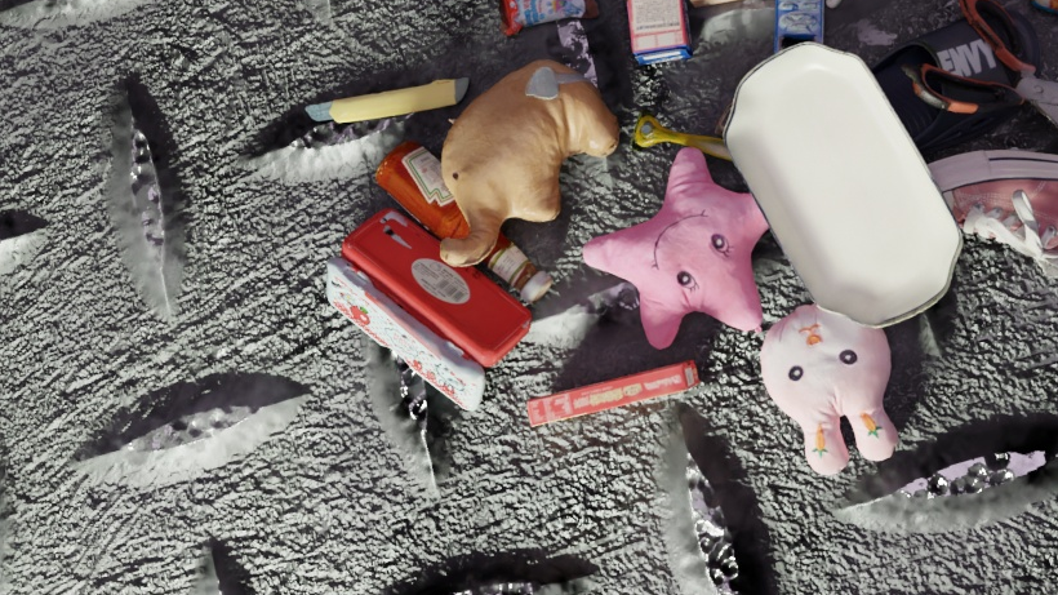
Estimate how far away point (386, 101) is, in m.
1.222
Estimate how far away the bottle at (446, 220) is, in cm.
117.9
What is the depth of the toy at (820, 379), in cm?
110.4
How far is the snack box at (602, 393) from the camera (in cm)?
112.0
